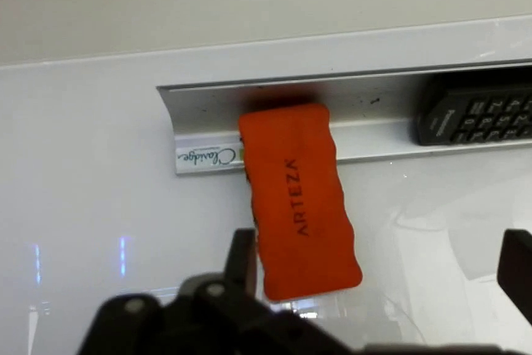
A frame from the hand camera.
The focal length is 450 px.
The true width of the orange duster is 5.2 cm.
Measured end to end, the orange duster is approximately 11.2 cm.
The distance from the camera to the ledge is 26.8 cm.
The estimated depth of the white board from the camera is 28.5 cm.
